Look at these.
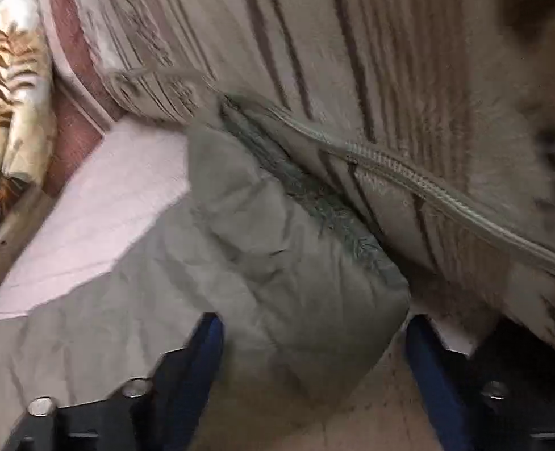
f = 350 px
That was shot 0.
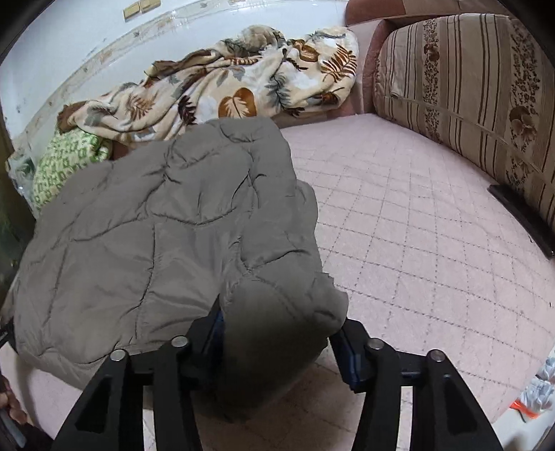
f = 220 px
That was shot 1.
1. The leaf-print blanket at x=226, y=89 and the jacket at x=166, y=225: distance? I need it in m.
Measured point to point, the leaf-print blanket at x=226, y=89 and the jacket at x=166, y=225 are 0.537 meters apart.
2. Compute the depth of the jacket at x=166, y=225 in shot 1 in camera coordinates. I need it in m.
The jacket at x=166, y=225 in shot 1 lies at roughly 0.149 meters from the camera.
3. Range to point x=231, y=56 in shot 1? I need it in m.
Point x=231, y=56 in shot 1 lies at roughly 0.569 meters from the camera.
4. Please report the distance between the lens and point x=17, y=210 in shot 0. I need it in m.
The distance from the camera to point x=17, y=210 in shot 0 is 0.333 meters.
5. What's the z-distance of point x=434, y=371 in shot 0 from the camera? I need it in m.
Measured from the camera, point x=434, y=371 in shot 0 is 0.087 meters away.
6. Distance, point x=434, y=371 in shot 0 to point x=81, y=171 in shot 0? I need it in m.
The vector from point x=434, y=371 in shot 0 to point x=81, y=171 in shot 0 has a length of 0.495 meters.
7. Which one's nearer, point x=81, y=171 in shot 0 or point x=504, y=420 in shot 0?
Of the two, point x=81, y=171 in shot 0 and point x=504, y=420 in shot 0, the one nearest the camera is point x=504, y=420 in shot 0.
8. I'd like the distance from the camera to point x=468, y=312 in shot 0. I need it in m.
The photo places point x=468, y=312 in shot 0 at a depth of 0.139 meters.
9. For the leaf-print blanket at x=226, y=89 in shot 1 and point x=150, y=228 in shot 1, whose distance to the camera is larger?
Checking the leaf-print blanket at x=226, y=89 in shot 1 against point x=150, y=228 in shot 1, the farther from the camera turns out to be the leaf-print blanket at x=226, y=89 in shot 1.
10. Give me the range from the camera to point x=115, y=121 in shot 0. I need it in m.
The distance between the camera and point x=115, y=121 in shot 0 comes out to 0.462 meters.
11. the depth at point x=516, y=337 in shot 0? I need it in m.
The distance between the lens and point x=516, y=337 in shot 0 is 0.117 meters.
